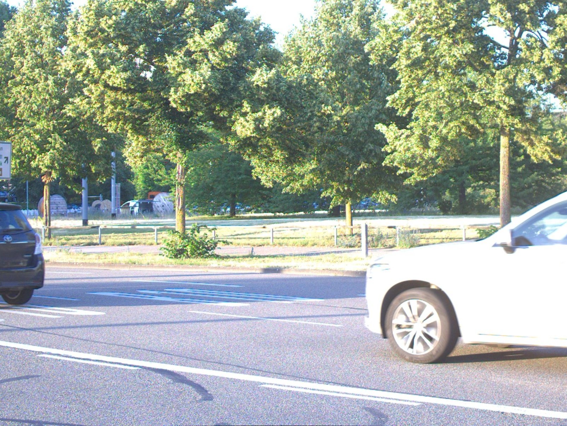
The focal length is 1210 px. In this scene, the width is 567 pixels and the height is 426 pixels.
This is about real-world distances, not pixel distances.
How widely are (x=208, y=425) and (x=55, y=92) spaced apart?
36.5 meters

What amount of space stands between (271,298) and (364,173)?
18160 millimetres

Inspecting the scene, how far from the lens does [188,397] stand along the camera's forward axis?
9.68 m

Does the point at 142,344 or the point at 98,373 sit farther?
the point at 142,344

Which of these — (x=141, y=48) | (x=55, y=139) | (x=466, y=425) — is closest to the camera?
(x=466, y=425)

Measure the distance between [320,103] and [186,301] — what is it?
14.7 meters

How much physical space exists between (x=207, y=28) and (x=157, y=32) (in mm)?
1419

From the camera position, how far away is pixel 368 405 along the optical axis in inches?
367

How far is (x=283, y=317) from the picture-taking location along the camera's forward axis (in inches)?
661

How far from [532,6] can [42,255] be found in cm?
1259

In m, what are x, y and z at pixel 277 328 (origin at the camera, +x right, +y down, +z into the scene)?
(-0.08, 1.43, 15.15)

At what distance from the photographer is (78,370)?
1114cm

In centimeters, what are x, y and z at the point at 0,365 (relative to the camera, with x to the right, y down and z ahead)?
(-267, 143, 1145)

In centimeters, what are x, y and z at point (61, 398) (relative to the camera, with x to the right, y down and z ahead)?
(-175, 145, 956)

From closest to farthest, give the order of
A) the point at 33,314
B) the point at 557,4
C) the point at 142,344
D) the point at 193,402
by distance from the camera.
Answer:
the point at 193,402, the point at 142,344, the point at 33,314, the point at 557,4

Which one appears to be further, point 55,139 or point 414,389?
point 55,139

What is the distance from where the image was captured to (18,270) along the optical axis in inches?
670

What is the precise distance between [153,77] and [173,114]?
132cm

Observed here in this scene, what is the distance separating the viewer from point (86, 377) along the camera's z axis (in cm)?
1064

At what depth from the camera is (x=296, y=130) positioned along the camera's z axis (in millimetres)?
34608

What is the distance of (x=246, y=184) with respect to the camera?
7822 cm

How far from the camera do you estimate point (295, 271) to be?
28320 millimetres

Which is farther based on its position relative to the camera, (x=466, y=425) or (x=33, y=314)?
(x=33, y=314)
